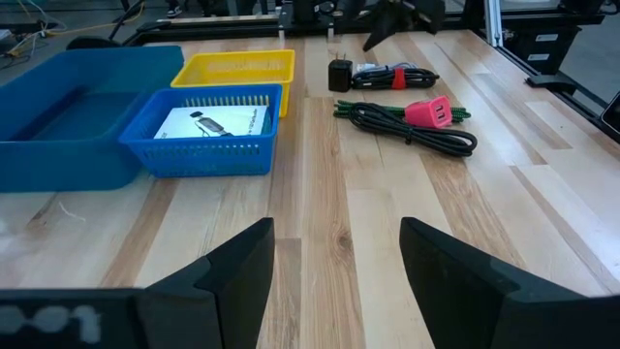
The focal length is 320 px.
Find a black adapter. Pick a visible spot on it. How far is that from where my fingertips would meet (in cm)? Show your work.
Where the fingertips would meet: pixel (341, 232), depth ≈ 11.0 cm
Black adapter: pixel (341, 66), depth ≈ 46.3 cm
Ahead = object depth - fingertip depth = 46.3 - 11.0 = 35.3 cm
Right of the fingertips ≈ 3.3 cm
Down from the fingertips ≈ -18.3 cm
Distance = √(ahead² + right² + down²) = √(35.3² + 3.3² + (-18.3)²) = 39.9 cm
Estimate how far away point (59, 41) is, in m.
3.45
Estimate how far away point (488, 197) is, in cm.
30.8
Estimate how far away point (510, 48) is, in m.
0.72
